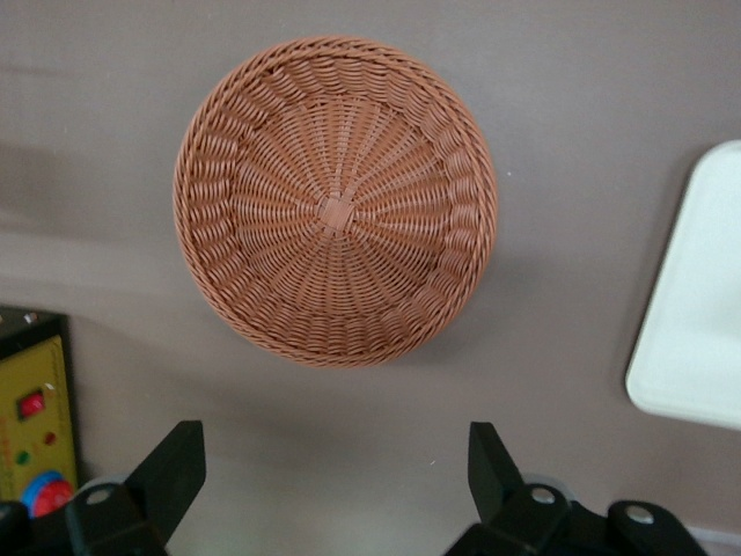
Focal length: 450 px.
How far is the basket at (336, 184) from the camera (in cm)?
39.5
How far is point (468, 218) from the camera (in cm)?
40.0
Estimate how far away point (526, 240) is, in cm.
43.6
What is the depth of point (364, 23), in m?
0.405
